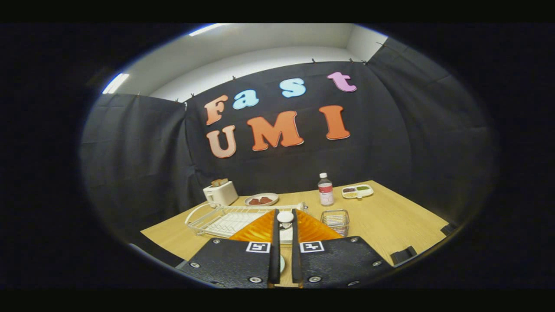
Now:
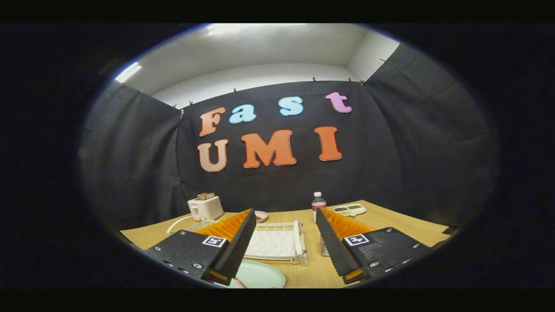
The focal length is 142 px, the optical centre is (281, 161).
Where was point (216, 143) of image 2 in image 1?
[223, 129]
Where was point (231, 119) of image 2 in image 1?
[235, 106]
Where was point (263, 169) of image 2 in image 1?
[272, 151]
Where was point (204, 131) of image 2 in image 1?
[210, 119]
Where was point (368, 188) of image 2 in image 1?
[378, 167]
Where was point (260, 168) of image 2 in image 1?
[269, 150]
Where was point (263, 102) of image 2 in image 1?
[264, 86]
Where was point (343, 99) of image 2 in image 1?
[346, 78]
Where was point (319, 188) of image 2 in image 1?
[328, 167]
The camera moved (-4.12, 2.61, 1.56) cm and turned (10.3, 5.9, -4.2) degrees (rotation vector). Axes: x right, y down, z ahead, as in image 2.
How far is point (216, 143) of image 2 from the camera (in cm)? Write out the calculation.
Match in image 1: (223, 129)
Lens distortion: too large to triangulate
Depth by eye ≈ 94.5 cm
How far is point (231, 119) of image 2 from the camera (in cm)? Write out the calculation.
Match in image 1: (235, 106)
Lens distortion: too large to triangulate
Depth by eye ≈ 94.7 cm
